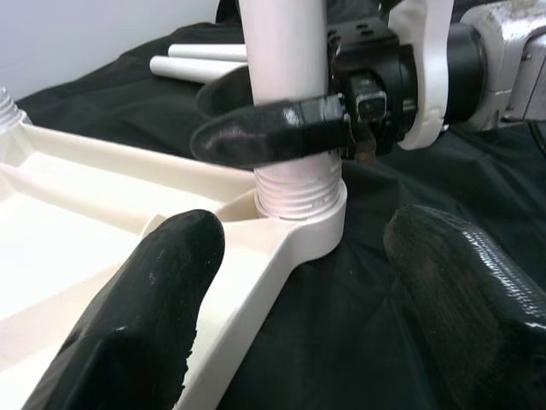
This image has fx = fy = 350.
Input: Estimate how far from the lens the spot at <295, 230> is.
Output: 207 millimetres
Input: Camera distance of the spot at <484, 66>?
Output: 156 millimetres
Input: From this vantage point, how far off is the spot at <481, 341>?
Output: 62 millimetres
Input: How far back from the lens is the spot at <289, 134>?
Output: 150 millimetres
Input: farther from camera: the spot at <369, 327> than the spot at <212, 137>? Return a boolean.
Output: true
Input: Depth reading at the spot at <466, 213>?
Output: 245 millimetres
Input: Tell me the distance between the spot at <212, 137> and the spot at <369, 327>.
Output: 140 millimetres
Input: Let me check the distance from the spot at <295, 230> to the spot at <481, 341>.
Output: 147 millimetres
